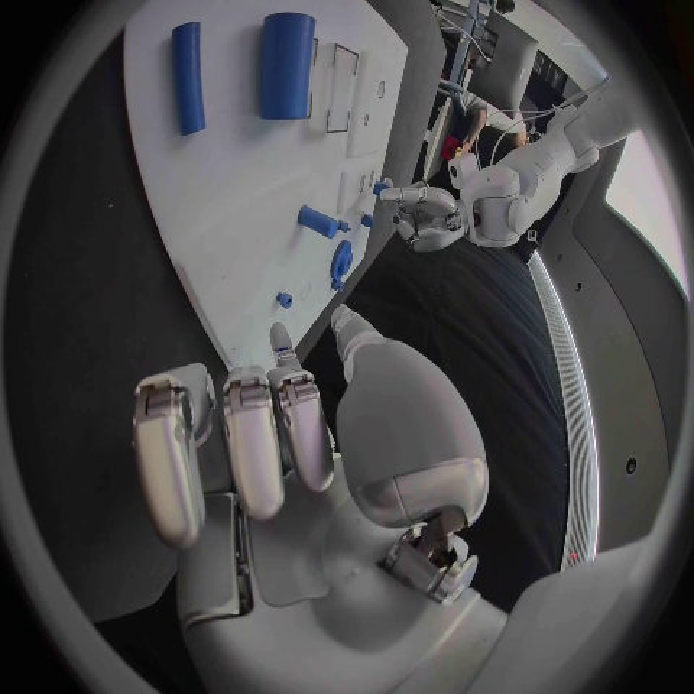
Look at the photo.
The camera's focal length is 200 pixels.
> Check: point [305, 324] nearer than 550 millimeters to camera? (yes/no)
Yes.
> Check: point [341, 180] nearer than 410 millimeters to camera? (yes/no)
Yes.
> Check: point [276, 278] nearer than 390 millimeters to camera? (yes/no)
Yes.
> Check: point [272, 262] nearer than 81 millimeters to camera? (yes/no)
No.
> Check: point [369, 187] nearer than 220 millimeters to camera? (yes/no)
No.
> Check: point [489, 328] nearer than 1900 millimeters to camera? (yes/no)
Yes.
